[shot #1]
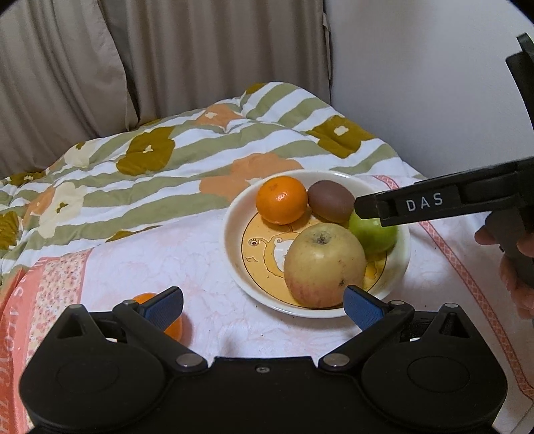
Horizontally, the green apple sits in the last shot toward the right.
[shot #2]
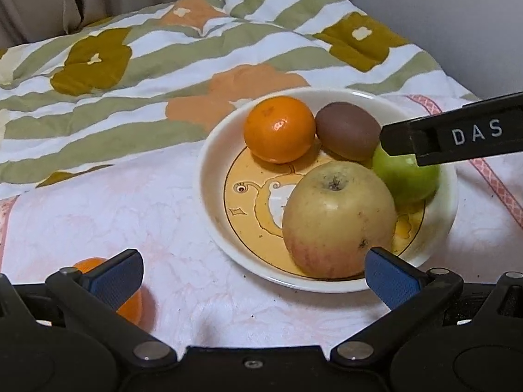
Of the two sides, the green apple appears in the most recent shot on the right.
